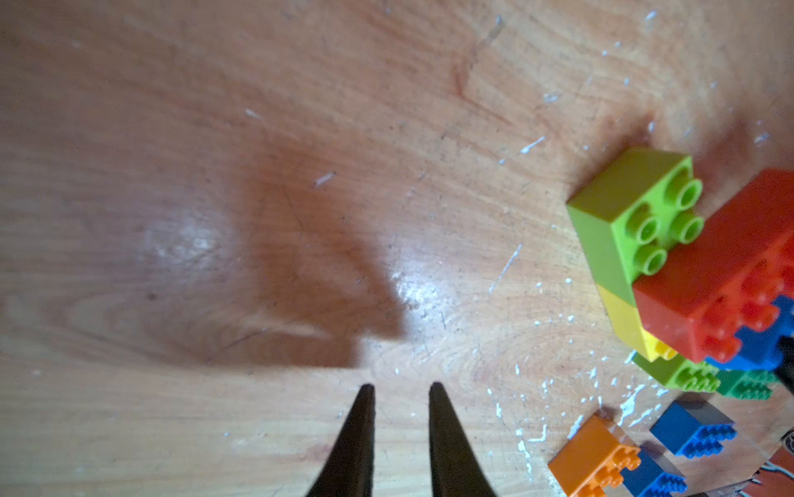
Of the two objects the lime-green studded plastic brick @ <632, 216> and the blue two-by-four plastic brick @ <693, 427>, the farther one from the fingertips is the blue two-by-four plastic brick.
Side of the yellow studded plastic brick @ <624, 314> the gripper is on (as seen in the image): left
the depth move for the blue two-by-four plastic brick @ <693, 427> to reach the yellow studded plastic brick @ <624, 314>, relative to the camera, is closer
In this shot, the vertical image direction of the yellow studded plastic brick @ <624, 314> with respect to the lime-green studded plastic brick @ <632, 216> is down.
